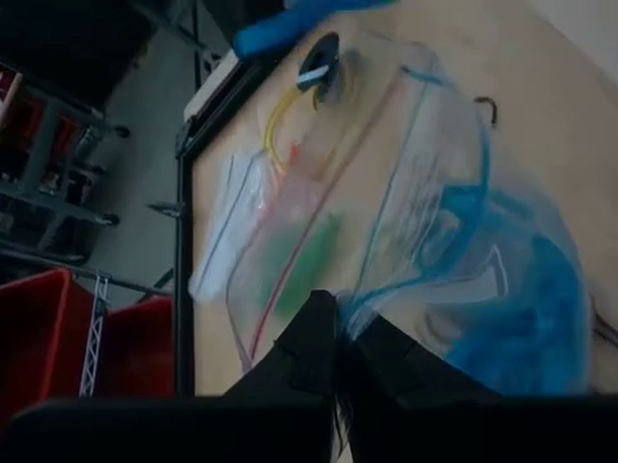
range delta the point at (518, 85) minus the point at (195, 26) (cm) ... -307
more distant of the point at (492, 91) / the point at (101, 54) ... point at (101, 54)
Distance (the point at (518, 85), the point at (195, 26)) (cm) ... 362
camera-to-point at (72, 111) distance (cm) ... 364
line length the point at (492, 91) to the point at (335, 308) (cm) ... 29
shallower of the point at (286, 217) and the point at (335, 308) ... point at (335, 308)
